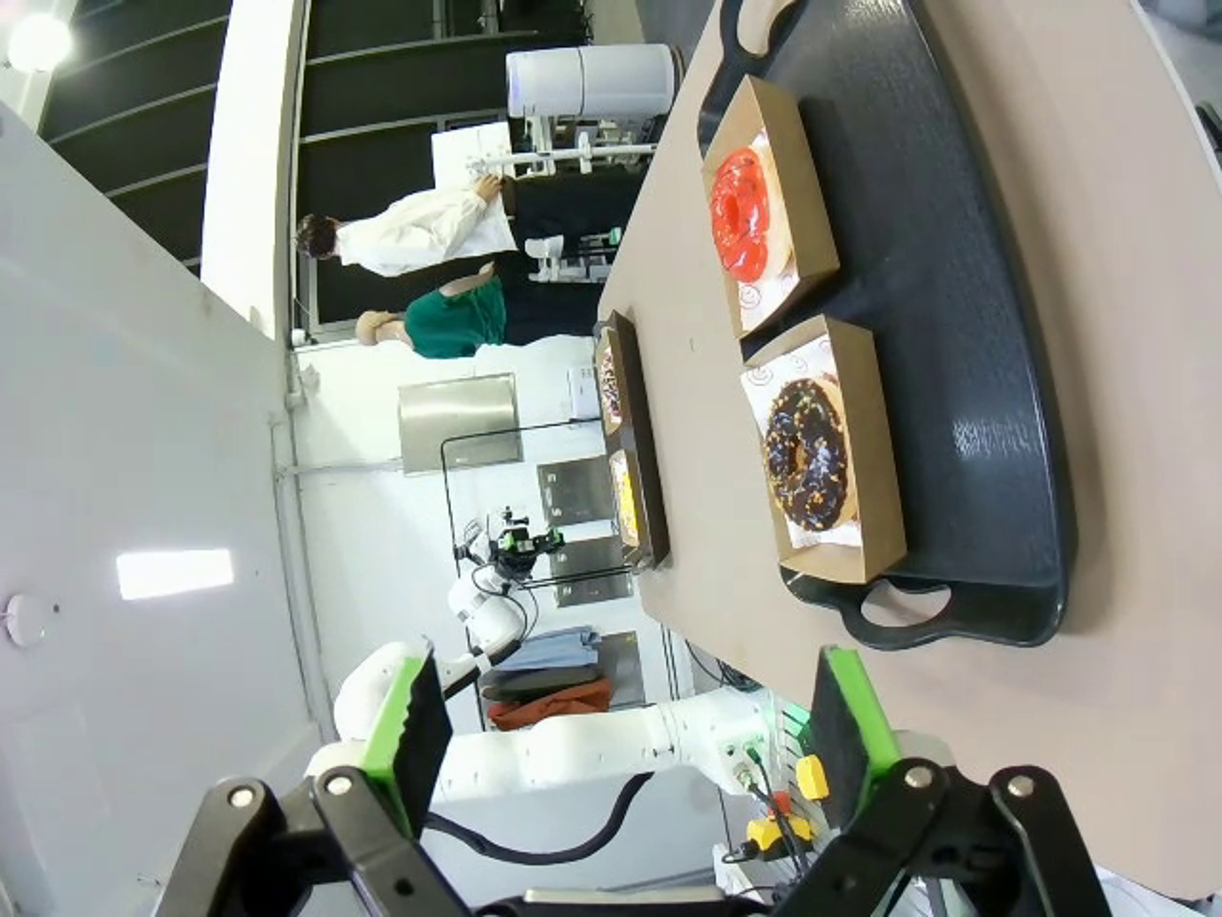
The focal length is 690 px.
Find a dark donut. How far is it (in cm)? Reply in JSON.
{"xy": [808, 453], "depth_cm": 38.8}
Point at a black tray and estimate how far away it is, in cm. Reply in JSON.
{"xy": [930, 277], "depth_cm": 29.7}
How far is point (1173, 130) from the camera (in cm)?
15.0
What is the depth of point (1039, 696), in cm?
25.8
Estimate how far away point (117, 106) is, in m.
3.43
